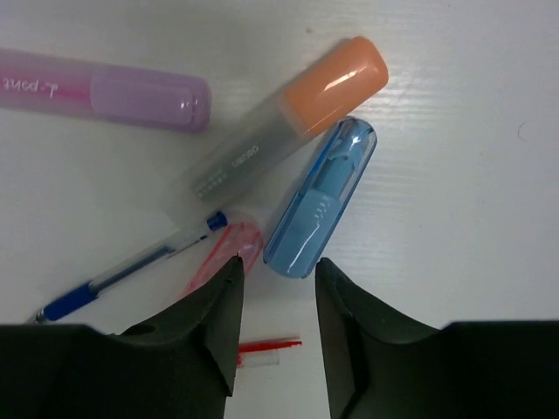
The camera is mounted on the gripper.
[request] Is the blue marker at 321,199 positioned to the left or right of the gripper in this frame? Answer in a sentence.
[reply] The answer is right.
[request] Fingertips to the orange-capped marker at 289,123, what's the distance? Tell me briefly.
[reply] Looks like 2.4 in.
